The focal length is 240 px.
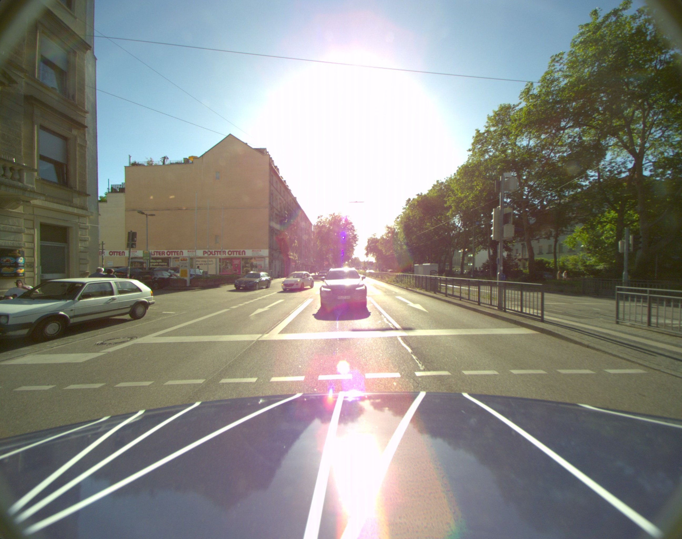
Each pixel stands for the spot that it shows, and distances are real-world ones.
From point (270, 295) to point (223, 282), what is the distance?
30.0 feet

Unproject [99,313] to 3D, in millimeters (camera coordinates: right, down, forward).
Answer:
(-6955, 1173, 6853)

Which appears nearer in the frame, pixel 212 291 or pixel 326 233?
pixel 212 291

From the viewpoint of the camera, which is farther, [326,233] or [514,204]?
[326,233]

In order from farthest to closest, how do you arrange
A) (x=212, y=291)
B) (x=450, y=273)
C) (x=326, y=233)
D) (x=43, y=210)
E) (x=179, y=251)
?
(x=326, y=233)
(x=450, y=273)
(x=179, y=251)
(x=212, y=291)
(x=43, y=210)

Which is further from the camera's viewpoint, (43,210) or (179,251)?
(179,251)

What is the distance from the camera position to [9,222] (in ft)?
26.1

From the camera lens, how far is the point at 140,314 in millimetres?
8277

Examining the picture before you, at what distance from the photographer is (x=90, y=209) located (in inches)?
421

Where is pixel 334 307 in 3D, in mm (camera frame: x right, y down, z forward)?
(-341, 1580, 10864)

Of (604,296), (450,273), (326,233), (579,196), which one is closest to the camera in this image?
(604,296)

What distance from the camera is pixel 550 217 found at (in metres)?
26.7

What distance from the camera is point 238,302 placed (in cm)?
1360

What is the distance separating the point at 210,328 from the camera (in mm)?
7347

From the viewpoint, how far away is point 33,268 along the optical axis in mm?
8712

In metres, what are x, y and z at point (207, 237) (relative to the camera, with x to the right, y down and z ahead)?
(-21.19, -5.49, 37.78)

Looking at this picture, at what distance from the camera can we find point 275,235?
39571 mm

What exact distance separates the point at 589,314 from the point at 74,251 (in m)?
20.0

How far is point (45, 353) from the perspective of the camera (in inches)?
210

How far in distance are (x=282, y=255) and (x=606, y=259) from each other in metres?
49.0

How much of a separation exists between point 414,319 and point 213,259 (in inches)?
1475

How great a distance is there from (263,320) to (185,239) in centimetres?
3791

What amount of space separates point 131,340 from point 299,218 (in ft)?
188
